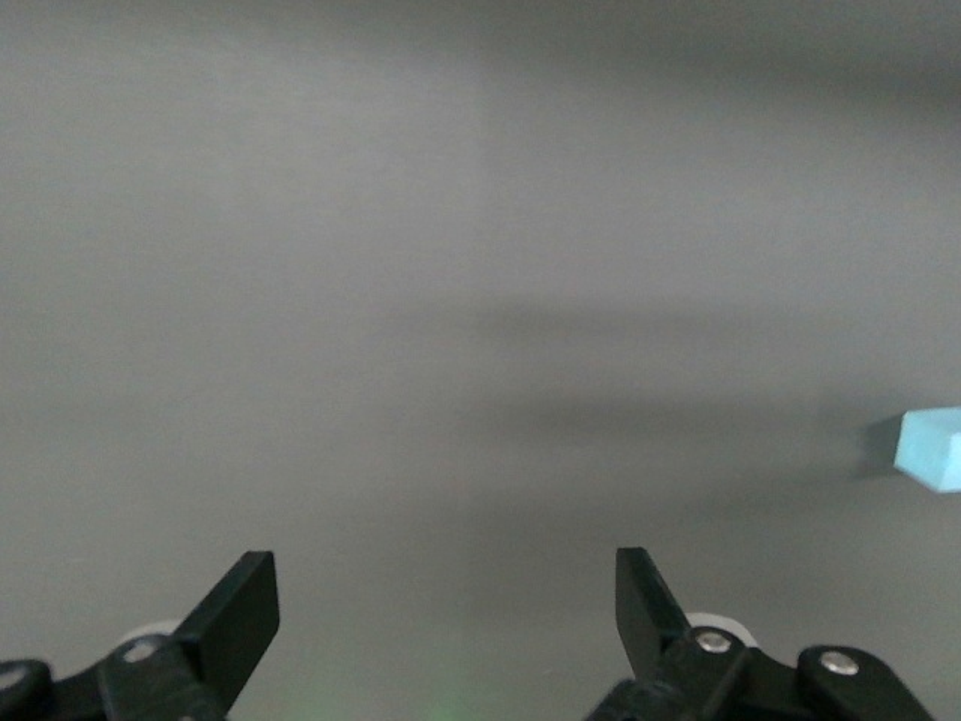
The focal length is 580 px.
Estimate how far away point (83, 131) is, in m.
0.459
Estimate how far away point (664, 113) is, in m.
0.492
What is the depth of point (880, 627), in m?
0.675
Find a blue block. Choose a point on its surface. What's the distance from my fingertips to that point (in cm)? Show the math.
Where the fingertips would meet: at (448, 587), depth ≈ 16.4 cm
Blue block: at (928, 443), depth ≈ 57.9 cm
Ahead = object depth − fingertip depth = 57.9 − 16.4 = 41.5 cm
Right of the fingertips ≈ 45.6 cm
Down from the fingertips ≈ 1.5 cm
Straight-line distance = √(ahead² + right² + down²) = √(41.5² + 45.6² + 1.5²) = 61.7 cm
